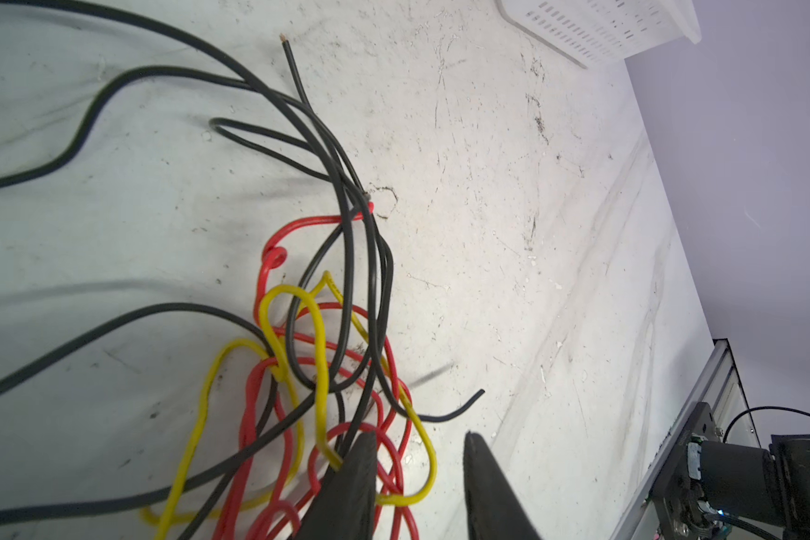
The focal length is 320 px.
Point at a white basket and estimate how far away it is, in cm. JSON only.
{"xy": [598, 30], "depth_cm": 32.6}
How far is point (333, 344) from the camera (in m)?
0.14
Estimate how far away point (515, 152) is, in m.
0.27
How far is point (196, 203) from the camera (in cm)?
12.6
